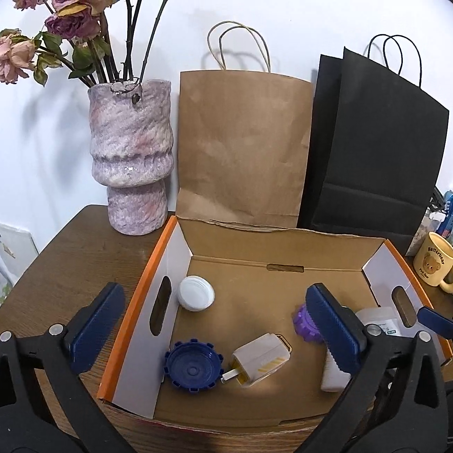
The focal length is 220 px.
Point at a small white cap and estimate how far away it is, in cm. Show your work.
Position in the image: (195, 293)
Edges: (178, 289), (214, 298)
Apparent span = sqrt((214 - 178)^2 + (298 - 289)^2) = 37 px
Real span: about 4.2 cm
Distance from the camera = focal length * real span / apparent span = 220 * 4.2 / 37 = 25.0 cm
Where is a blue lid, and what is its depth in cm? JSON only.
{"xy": [193, 365], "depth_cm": 16.6}
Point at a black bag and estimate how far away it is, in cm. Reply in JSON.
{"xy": [377, 129], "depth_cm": 21.3}
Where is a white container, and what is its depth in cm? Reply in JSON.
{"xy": [335, 379], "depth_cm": 13.8}
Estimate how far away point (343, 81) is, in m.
0.192
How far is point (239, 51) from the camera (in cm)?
26.6
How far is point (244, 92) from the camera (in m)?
0.261
